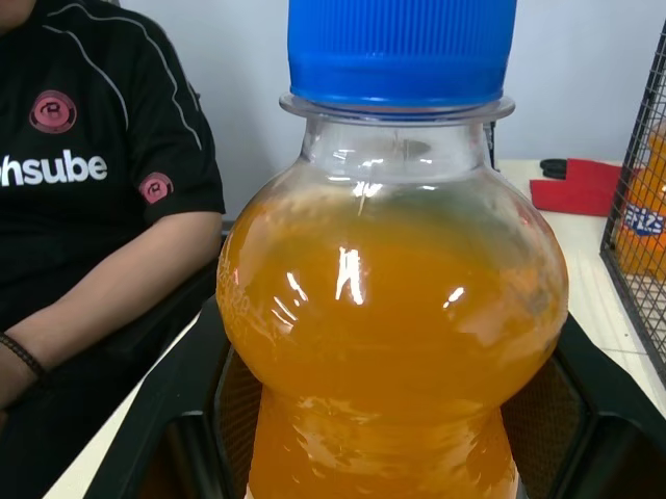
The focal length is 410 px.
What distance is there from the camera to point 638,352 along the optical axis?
0.942ft

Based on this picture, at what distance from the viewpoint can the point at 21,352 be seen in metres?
0.41

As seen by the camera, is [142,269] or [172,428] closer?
[172,428]

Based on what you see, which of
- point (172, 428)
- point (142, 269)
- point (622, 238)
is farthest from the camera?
point (142, 269)

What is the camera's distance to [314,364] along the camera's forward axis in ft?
0.19

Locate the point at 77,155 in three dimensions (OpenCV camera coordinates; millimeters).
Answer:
(-324, -121, 519)

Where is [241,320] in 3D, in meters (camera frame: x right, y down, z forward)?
(-0.014, 0.011, 0.062)

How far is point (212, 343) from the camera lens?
0.07m

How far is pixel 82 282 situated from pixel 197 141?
9.41 inches

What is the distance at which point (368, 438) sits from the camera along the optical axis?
0.215 ft

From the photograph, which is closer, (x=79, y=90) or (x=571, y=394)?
(x=571, y=394)

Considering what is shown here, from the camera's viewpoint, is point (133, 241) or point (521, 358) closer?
point (521, 358)

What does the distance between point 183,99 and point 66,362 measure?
36.6 cm

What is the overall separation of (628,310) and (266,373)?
35.8 cm

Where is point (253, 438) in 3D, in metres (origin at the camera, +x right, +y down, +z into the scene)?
(-0.014, 0.034, 0.074)

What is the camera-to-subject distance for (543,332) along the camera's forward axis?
0.06 metres

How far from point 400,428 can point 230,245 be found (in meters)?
0.04

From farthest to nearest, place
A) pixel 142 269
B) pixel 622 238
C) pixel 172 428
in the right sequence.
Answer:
1. pixel 142 269
2. pixel 622 238
3. pixel 172 428

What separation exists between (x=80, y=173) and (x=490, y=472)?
58.5 centimetres

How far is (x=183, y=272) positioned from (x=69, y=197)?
0.17 meters

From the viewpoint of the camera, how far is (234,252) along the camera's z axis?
2.55 inches

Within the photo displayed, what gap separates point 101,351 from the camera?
45.9 centimetres

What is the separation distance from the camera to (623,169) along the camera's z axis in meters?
0.35
